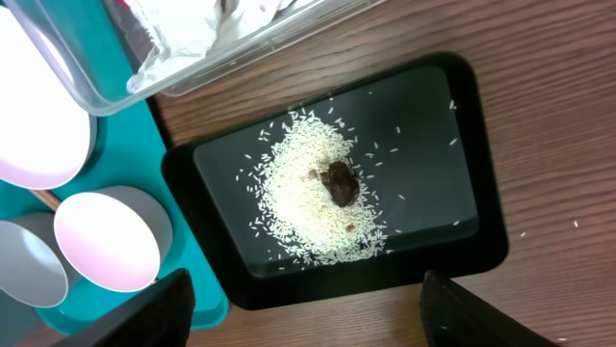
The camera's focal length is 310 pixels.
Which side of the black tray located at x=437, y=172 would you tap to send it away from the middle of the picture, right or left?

left

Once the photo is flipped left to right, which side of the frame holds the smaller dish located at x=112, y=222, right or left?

right

